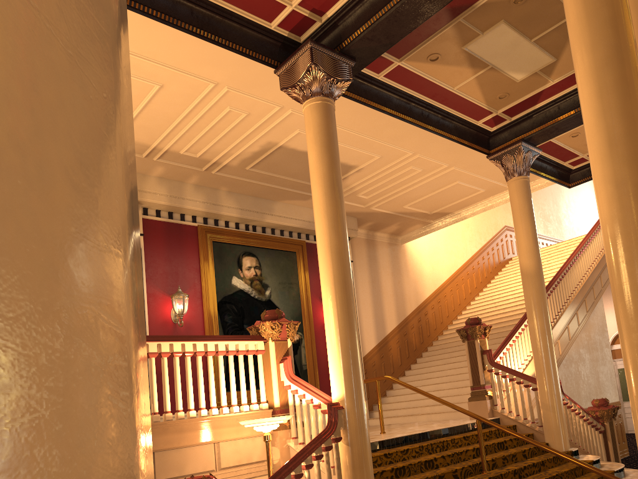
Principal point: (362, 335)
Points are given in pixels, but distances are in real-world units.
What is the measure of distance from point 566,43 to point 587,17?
13.9 feet

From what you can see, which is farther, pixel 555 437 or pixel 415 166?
pixel 415 166

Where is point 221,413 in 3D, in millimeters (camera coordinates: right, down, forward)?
(-1543, 861, 6008)

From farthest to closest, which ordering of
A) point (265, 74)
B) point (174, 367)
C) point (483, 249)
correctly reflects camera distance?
1. point (483, 249)
2. point (265, 74)
3. point (174, 367)

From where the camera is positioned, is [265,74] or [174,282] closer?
[265,74]

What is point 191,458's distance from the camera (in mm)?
5658

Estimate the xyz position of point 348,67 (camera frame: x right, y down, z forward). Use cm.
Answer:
(-19, -302, 610)

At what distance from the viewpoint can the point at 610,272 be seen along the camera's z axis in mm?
3150

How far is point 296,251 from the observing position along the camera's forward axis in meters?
11.7

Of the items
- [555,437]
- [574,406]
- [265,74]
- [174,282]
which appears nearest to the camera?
[265,74]

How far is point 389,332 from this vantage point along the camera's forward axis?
538 inches

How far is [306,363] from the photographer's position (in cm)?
1137

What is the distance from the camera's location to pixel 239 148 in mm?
8716

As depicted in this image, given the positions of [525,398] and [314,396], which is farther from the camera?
[525,398]

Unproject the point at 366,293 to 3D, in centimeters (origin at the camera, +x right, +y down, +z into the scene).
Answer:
(11, -105, 1333)

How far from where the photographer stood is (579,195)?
76.3 ft

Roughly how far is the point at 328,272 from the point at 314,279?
20.7ft

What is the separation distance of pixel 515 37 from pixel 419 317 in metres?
8.56

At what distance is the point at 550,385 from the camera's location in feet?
27.7

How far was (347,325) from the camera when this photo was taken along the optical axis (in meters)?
5.63

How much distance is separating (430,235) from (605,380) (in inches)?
241

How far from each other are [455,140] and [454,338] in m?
6.64

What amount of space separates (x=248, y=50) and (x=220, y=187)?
444 centimetres
